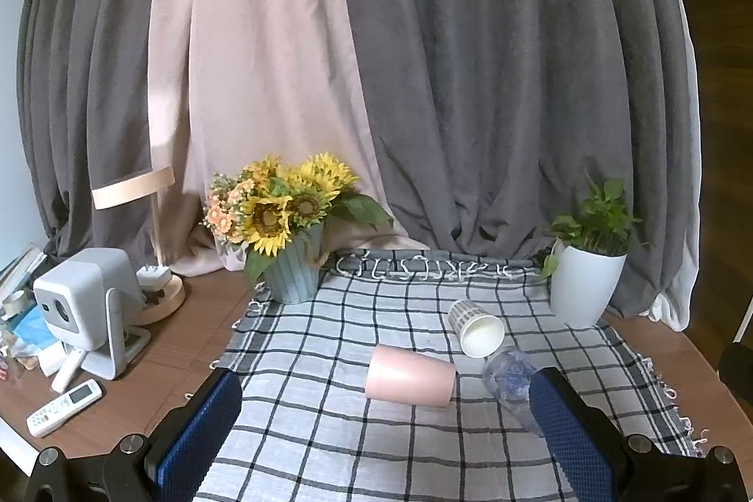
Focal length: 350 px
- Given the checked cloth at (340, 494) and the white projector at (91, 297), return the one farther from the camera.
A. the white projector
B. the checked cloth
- A. the white projector
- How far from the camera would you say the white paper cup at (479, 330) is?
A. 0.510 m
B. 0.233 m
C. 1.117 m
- A. 0.510 m
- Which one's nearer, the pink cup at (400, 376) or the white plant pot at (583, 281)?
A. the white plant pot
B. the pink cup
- B. the pink cup
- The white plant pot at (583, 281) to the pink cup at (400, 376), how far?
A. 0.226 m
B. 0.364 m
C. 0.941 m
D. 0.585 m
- B. 0.364 m
